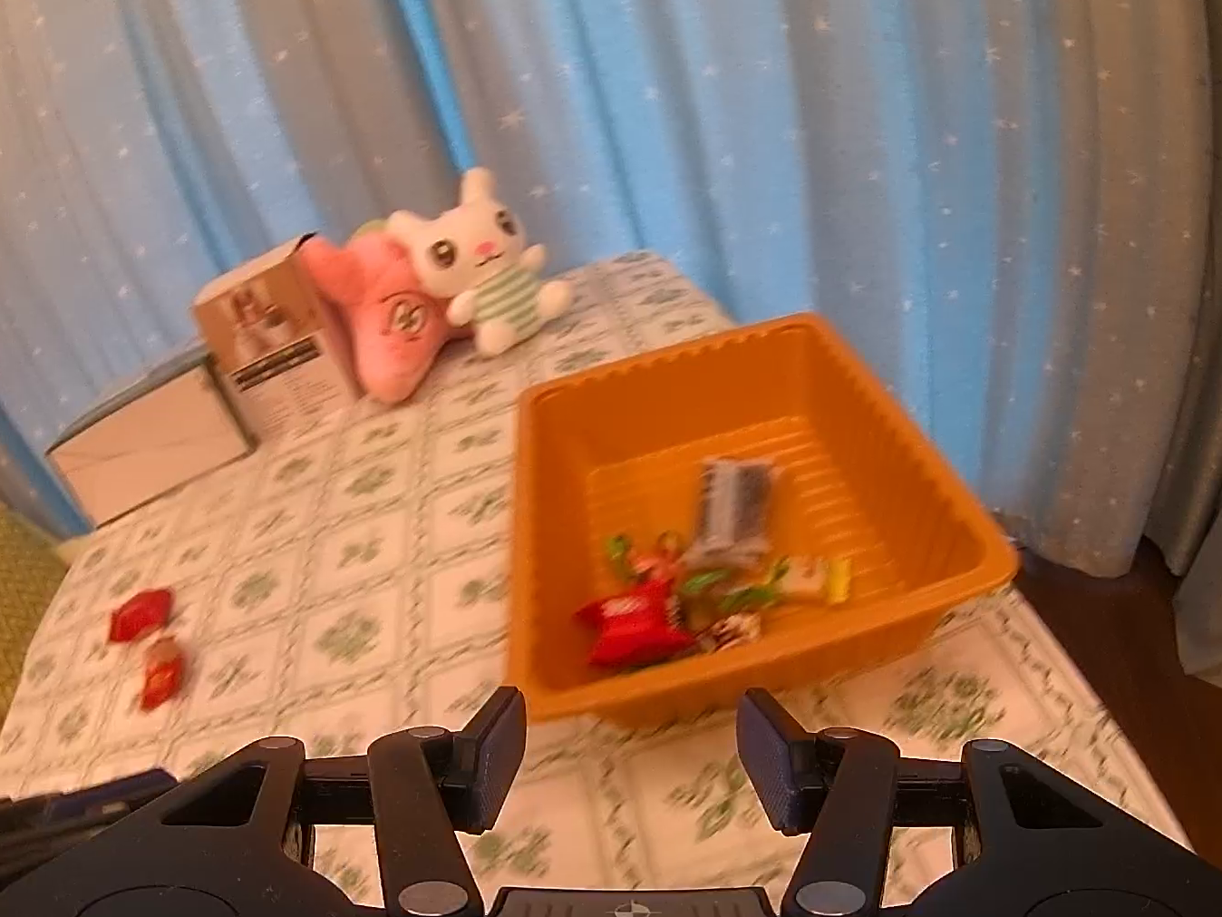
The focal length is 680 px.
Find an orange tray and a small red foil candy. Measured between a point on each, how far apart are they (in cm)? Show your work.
Orange tray: at (615, 443), depth ≈ 47.2 cm
Small red foil candy: at (146, 610), depth ≈ 47.3 cm
Difference across the image ≈ 42.3 cm
Depth difference = 47.3 - 47.2 = 0.1 cm
Straight-line distance = sqrt(difference across the image^2 + depth difference^2) = sqrt(42.3^2 + 0.1^2) = 42.3 cm
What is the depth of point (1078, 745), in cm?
24.1
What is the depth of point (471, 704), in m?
0.35
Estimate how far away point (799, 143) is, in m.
0.77
